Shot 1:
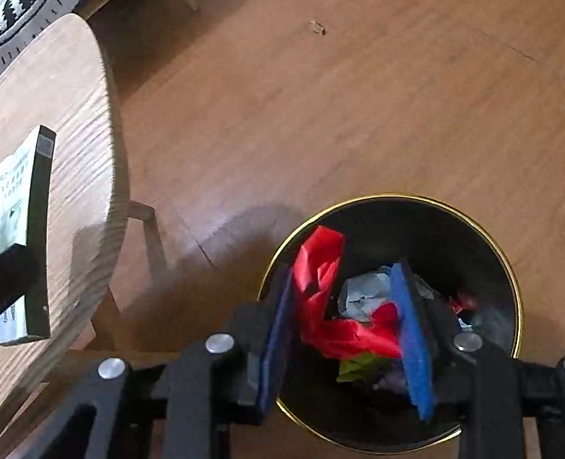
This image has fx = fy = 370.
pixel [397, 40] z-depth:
745 mm
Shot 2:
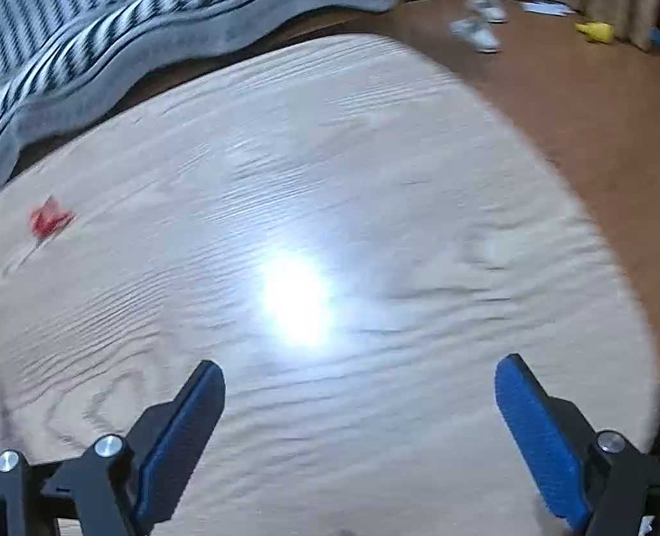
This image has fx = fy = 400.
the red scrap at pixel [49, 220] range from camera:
327 mm
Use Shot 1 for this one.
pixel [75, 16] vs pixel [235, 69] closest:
Pixel [75, 16]
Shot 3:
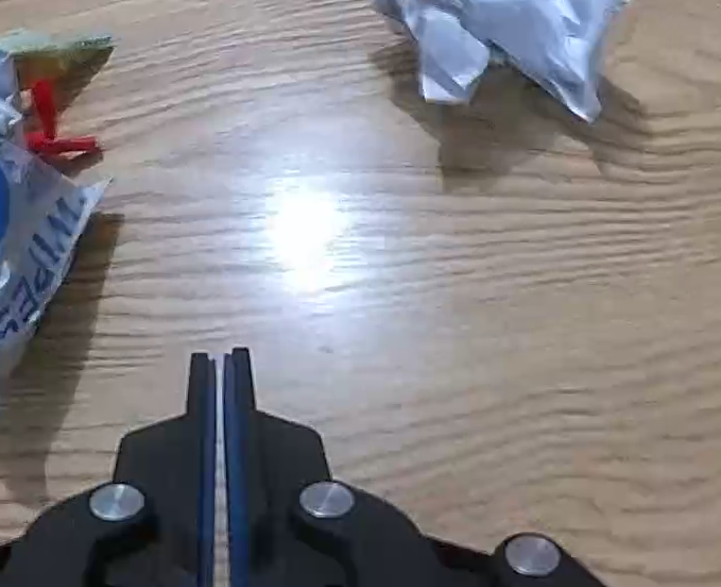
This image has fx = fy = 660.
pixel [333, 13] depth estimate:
232 mm
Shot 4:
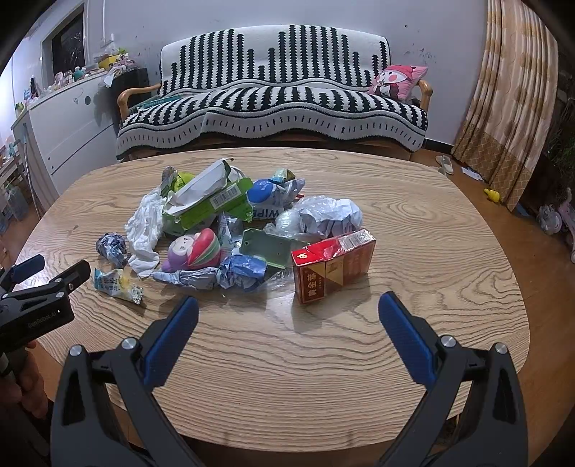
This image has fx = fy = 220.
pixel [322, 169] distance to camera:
422 mm
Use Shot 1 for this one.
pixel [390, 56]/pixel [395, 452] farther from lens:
Pixel [390, 56]
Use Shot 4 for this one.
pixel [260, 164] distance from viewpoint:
436 mm
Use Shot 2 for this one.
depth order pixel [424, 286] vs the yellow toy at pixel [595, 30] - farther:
The yellow toy at pixel [595, 30]
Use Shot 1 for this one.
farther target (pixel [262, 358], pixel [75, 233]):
Pixel [75, 233]
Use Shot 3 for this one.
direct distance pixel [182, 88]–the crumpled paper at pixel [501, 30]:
116 mm
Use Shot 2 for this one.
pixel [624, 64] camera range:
1030 mm
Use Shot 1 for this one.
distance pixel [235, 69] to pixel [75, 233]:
792 mm
